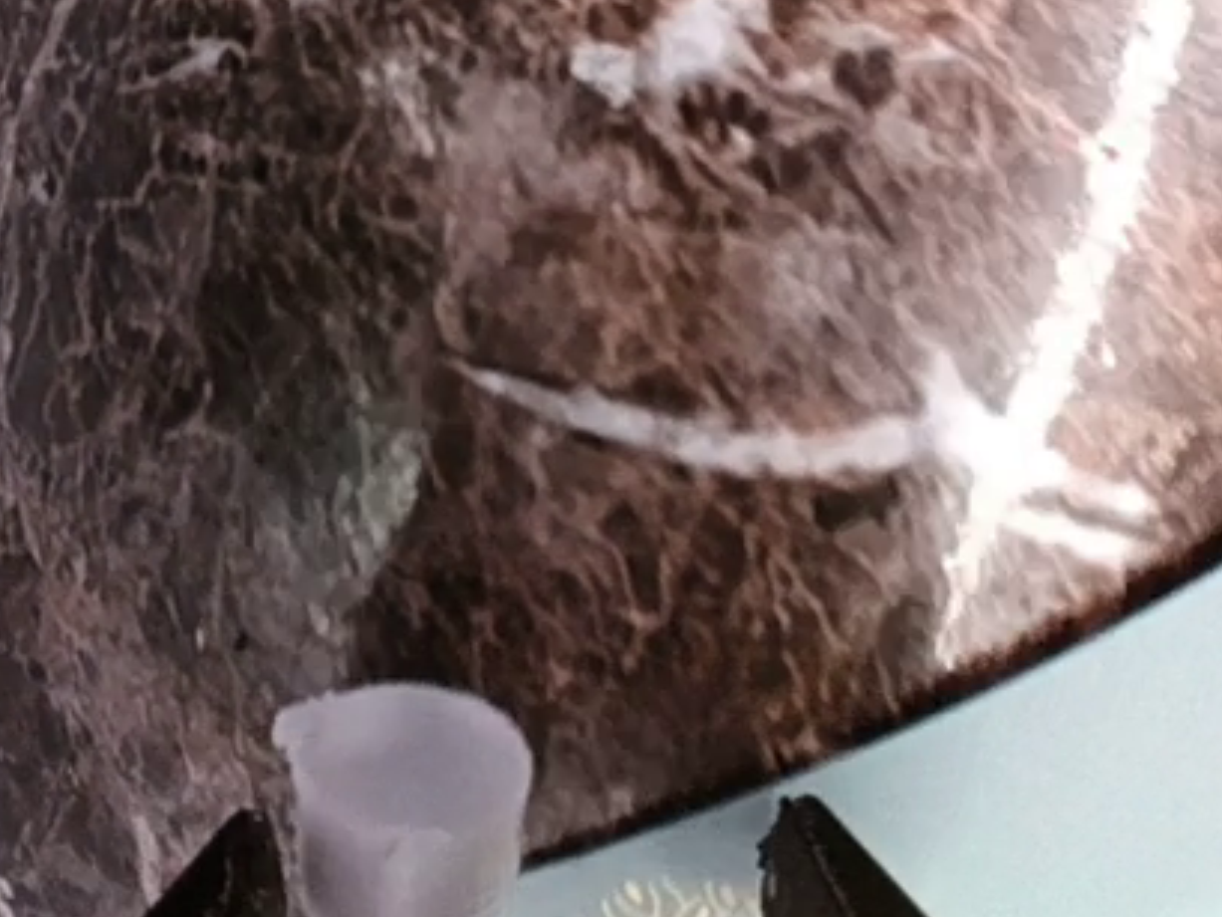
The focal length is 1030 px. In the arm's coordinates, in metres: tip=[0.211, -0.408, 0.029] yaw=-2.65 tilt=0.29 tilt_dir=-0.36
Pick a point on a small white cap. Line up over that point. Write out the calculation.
Small white cap: pixel (404, 772)
Where the gripper would land: (552, 773)
Error right in the image ≈ -0.012 m
Error up in the image ≈ 0.009 m
Image right, in the arm's axes = (cos(yaw), sin(yaw)) = (cos(-2.65), sin(-2.65)) = (-0.882, -0.472)
Image up, in the arm's axes = (-sin(yaw), cos(yaw)) = (0.472, -0.882)
Move = error right × image right + error up × image up = -0.012 × (-0.882, -0.472) + 0.009 × (0.472, -0.882) = (0.015, -0.002) m
Goal = tip + move = (0.211, -0.408) + (0.015, -0.002) = (0.226, -0.410) m
Distance to move = √(0.015² + (-0.002)²) = 0.015 m
Lined up already (within 0.02 m)? 0.015 < 0.02, so yes
